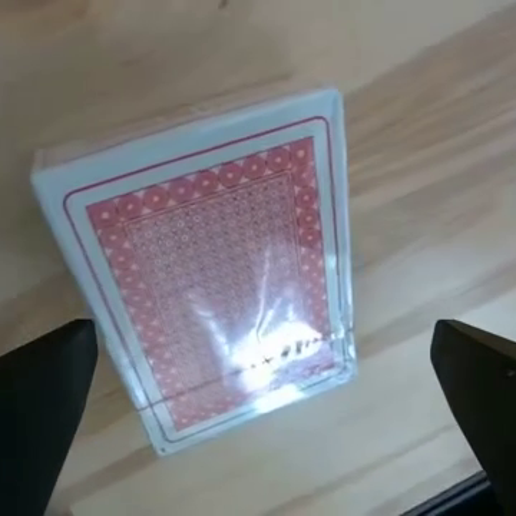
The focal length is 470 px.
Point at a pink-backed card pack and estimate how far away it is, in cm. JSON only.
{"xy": [197, 214], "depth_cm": 11.6}
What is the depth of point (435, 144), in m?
0.138
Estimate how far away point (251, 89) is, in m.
0.114
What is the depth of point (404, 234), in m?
0.153
